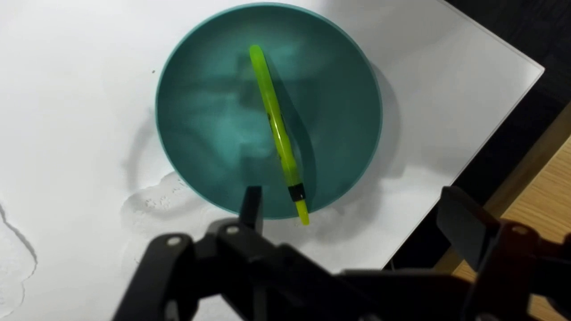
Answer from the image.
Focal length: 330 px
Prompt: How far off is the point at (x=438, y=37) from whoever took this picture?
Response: 11.7 in

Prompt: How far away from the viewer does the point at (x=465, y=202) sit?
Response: 5.5 in

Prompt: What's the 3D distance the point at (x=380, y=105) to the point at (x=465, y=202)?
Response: 5.2 in

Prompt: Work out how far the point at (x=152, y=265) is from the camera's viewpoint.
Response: 3.8 in

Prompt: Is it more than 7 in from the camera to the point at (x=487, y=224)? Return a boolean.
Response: false

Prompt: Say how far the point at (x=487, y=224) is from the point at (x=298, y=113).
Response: 8.5 in

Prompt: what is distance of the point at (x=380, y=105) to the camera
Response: 10.1 in

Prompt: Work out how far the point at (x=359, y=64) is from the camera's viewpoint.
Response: 9.8 in

